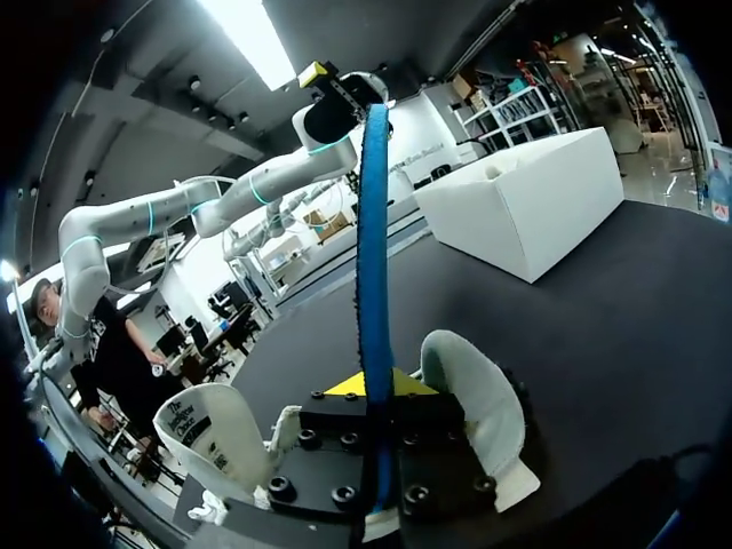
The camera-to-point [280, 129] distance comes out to 379 cm.
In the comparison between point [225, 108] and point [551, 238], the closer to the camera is point [551, 238].
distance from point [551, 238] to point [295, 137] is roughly 499 cm
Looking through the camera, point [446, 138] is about 410 cm away.
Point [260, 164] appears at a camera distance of 406 cm.
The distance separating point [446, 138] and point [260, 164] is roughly 383 cm.
